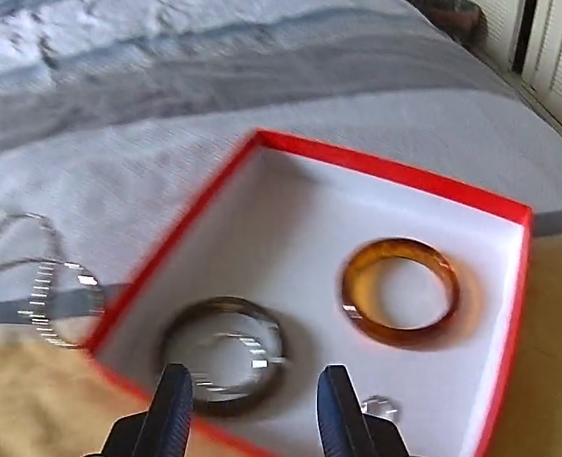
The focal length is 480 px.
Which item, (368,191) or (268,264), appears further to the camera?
(368,191)

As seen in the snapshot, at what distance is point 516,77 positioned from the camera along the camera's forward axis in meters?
1.324

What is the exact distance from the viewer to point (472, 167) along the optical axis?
0.373 m

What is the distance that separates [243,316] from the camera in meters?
0.280

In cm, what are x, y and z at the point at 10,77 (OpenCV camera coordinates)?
(-37.2, -21.6, 56.2)

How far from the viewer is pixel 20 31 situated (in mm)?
714

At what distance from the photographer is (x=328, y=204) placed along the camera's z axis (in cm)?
33.9

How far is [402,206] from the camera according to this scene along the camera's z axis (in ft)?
1.084

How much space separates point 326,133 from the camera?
40.3 centimetres

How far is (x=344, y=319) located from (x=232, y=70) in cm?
33.1

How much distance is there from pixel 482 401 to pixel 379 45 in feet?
1.458

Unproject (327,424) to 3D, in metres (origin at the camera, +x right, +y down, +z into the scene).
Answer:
(0.011, 0.044, 0.101)

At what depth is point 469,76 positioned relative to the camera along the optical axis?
0.494 metres

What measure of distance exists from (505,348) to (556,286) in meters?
0.088

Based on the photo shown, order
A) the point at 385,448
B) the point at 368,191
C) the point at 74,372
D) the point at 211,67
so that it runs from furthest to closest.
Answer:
the point at 211,67 → the point at 368,191 → the point at 74,372 → the point at 385,448

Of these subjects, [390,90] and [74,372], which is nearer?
[74,372]

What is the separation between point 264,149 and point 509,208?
0.180m

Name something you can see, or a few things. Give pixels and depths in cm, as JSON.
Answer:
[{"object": "bed", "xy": [167, 40], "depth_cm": 59.1}]
